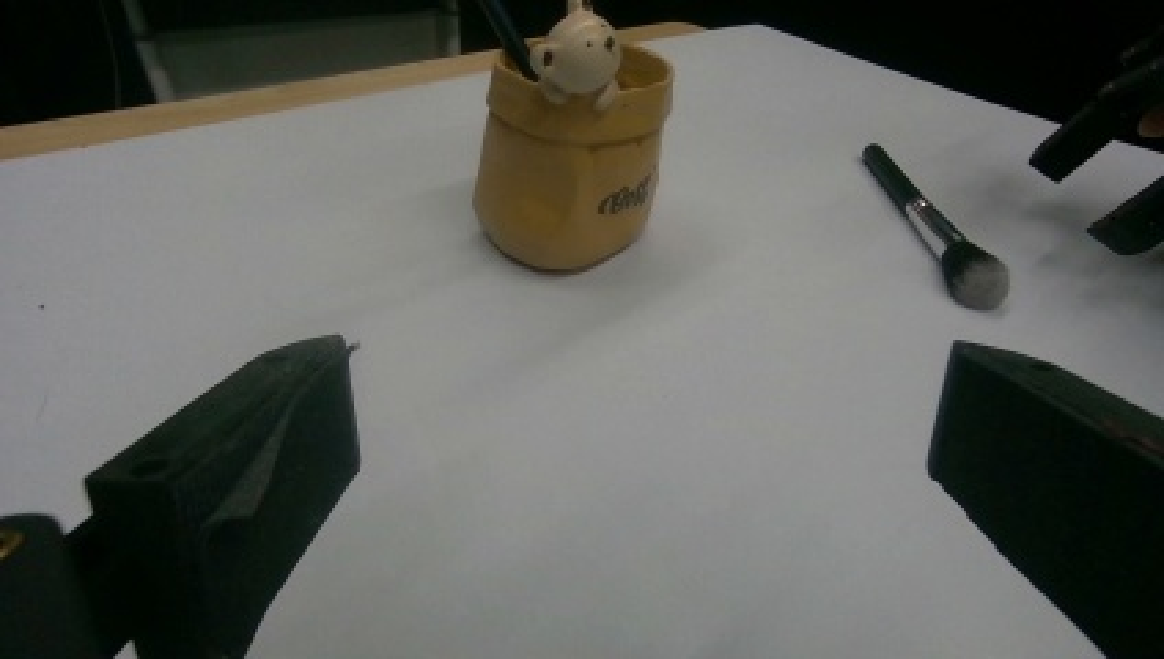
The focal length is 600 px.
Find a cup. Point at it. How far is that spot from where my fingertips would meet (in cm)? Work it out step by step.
Where the fingertips would meet: pixel (634, 370), depth ≈ 11.4 cm
Cup: pixel (566, 171), depth ≈ 23.0 cm
Ahead = object depth − fingertip depth = 23.0 − 11.4 = 11.6 cm
Right of the fingertips ≈ -1.6 cm
Down from the fingertips ≈ -6.9 cm
Straight-line distance = √(ahead² + right² + down²) = √(11.6² + (-1.6)² + (-6.9)²) = 13.6 cm
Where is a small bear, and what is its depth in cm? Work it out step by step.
Location: (575, 61)
Edges: (547, 34), (617, 88)
Apparent span = √((617 − 547)² + (88 − 34)²) = 88 px
Actual span ≈ 3.1 cm
Depth = focal length × actual span / apparent span = 600 × 3.1 / 88 = 21.1 cm
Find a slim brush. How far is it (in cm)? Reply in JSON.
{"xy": [975, 273], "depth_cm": 26.6}
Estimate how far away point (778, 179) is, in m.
0.35
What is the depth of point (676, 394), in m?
0.21
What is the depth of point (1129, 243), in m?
0.27
